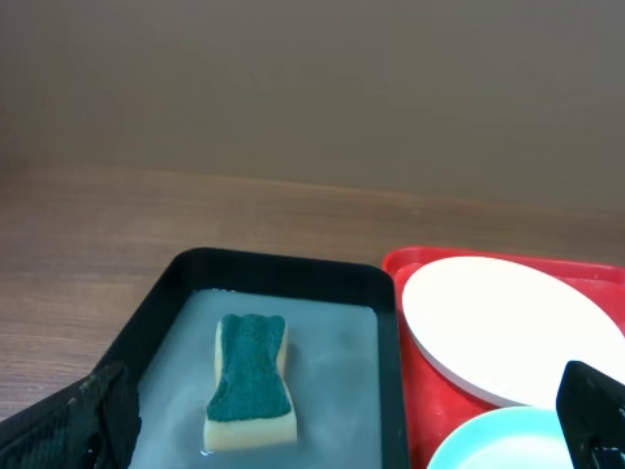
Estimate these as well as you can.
Does the surface at <70, 209> lie farther from the camera than the surface at <288, 168>?
A. No
B. Yes
Answer: A.
Camera distance of the surface at <448, 318>?
A. 21.6 centimeters
B. 36.5 centimeters
C. 104.3 centimeters
D. 61.7 centimeters
Answer: B.
Please tell me the depth of the surface at <585, 89> as seen from the camera.
A. 52.1 centimeters
B. 30.0 centimeters
Answer: A.
Is the gap between the camera and the surface at <610, 82> smaller than 40 centimeters?
A. Yes
B. No
Answer: B.
What's the camera's distance to the surface at <603, 90>?
A. 30.1 centimeters
B. 89.6 centimeters
C. 51.9 centimeters
D. 17.5 centimeters
Answer: C.
Looking at this photo, what's the depth of the surface at <326, 37>?
A. 52.4 centimeters
B. 83.4 centimeters
Answer: A.
